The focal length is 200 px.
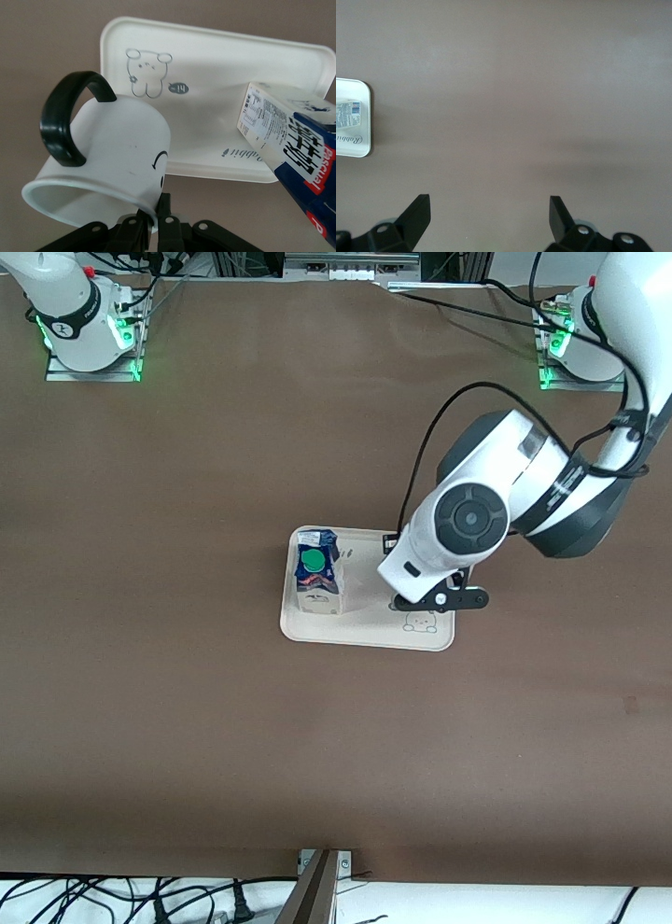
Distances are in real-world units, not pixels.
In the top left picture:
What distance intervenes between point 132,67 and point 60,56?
0.312 ft

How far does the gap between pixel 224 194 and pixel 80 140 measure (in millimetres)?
309

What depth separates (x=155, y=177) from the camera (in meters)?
0.138

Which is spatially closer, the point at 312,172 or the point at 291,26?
the point at 312,172

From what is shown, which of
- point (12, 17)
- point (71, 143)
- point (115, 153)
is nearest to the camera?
point (71, 143)

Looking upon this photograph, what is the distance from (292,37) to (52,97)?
28.3 centimetres

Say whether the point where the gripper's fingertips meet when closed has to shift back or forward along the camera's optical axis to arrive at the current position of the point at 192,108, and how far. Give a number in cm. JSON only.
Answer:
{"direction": "forward", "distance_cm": 13.0}

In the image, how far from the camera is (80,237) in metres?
0.102

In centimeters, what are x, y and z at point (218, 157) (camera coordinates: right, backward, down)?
(7.9, -33.1, 4.8)

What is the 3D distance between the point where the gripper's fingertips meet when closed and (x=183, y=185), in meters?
0.201

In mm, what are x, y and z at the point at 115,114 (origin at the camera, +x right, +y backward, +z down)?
(-38, -144, -10)

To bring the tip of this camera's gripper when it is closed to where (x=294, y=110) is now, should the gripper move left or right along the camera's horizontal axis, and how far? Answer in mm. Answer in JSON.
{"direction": "right", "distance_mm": 131}

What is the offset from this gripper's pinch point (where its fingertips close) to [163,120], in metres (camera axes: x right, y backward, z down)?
(0.006, -0.005, -0.069)

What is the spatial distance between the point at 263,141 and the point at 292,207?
0.233 meters

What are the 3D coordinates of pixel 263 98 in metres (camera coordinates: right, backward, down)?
(0.113, -0.242, -0.036)

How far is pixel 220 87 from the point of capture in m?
0.281

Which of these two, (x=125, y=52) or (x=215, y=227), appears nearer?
(x=215, y=227)

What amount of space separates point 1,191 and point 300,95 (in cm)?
49.9

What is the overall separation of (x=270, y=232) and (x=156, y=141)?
397 mm

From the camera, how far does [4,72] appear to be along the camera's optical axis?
0.898ft

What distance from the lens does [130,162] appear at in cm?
12.5

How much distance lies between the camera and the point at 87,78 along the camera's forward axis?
0.380 ft

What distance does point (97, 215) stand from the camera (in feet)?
0.590

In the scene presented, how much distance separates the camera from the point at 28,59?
0.266m

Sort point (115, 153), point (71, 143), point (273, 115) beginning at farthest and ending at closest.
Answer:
point (273, 115)
point (115, 153)
point (71, 143)

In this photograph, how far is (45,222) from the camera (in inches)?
15.66

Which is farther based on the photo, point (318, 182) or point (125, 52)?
point (125, 52)
